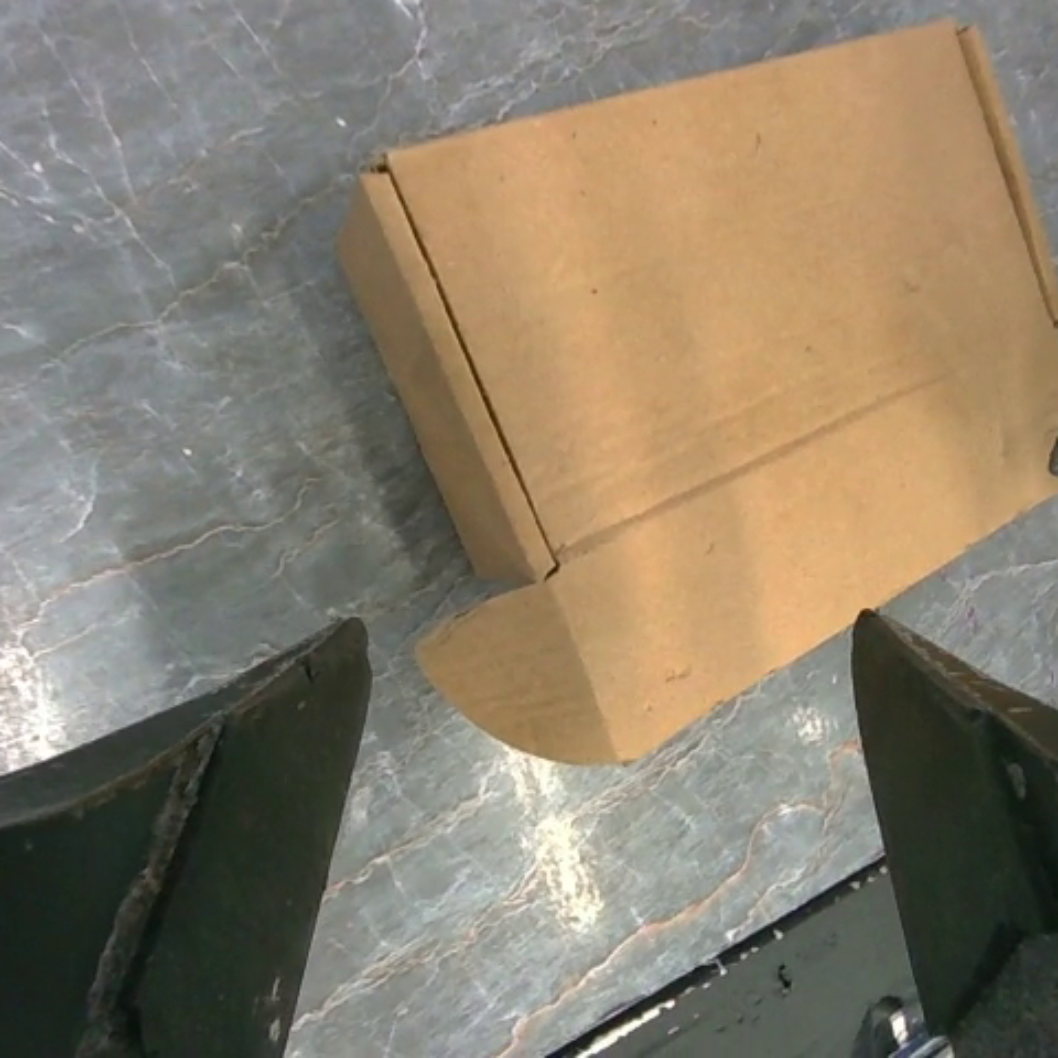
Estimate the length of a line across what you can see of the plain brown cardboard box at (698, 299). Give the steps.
Real size ~ 13.9 cm
Endpoints: (649, 92), (784, 662)
Apparent size = sqrt((784 - 649)**2 + (662 - 92)**2) = 586 px
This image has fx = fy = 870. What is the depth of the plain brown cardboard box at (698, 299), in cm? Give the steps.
Depth = focal length * real size / apparent size = 870 * 13.9 / 586 = 20.6 cm
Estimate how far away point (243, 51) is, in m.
0.209
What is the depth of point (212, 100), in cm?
20.5
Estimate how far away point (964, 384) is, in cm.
23.8
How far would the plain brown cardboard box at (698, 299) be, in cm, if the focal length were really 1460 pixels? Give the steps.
Depth = focal length * real size / apparent size = 1460 * 13.9 / 586 = 34.6 cm
